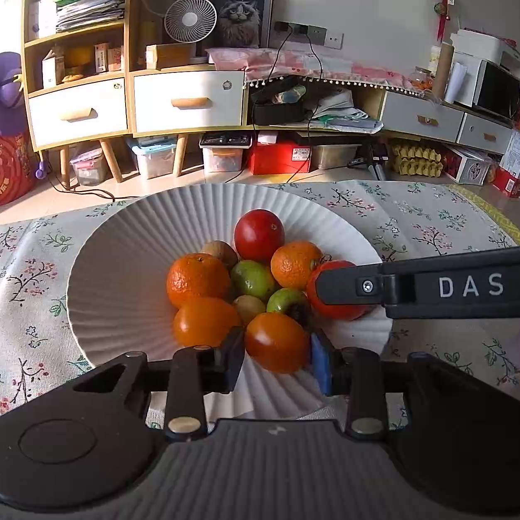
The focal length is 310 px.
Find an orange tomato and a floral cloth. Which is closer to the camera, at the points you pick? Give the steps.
Orange tomato: at (276, 342), depth ≈ 13.6 cm
Floral cloth: at (16, 271), depth ≈ 20.3 cm
Comparison: 13.6 < 20.3
Closer to the camera: orange tomato
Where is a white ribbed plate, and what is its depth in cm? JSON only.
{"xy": [120, 271], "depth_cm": 18.9}
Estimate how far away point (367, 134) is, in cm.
110.3
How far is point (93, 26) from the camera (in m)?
0.592
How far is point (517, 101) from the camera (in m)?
1.069
